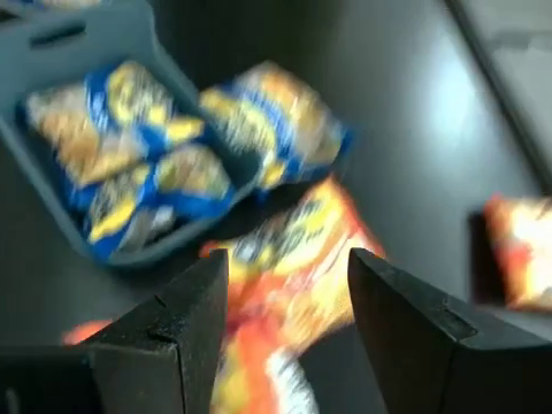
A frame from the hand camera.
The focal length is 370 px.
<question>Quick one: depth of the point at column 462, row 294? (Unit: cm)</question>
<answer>Estimated at 36.8 centimeters.</answer>
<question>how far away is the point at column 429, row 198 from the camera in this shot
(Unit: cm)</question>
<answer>It's about 40.3 centimeters away.</answer>
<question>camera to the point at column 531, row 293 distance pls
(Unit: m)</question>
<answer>Somewhere near 0.348 meters.</answer>
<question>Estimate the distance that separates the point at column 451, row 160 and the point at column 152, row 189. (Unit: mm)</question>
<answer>I'd say 348 millimeters.</answer>
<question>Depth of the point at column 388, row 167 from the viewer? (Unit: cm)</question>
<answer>It's 40.5 centimeters away.</answer>
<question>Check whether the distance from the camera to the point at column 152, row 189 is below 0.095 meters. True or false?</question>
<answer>False.</answer>
